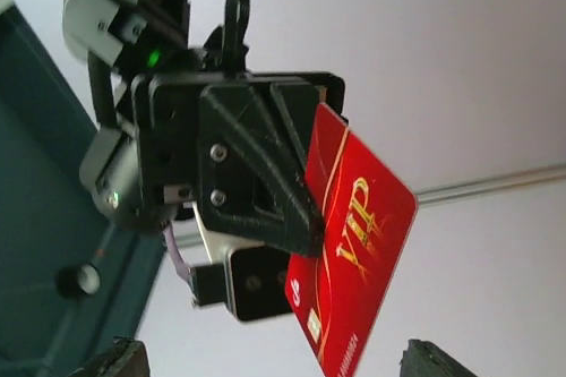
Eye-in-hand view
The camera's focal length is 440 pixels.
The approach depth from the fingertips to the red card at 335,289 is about 4.1 centimeters.
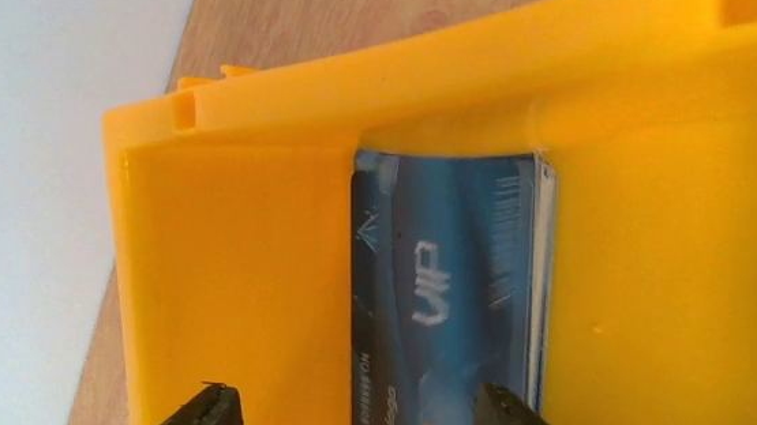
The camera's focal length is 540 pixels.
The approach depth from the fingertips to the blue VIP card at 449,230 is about 5.0 centimeters.
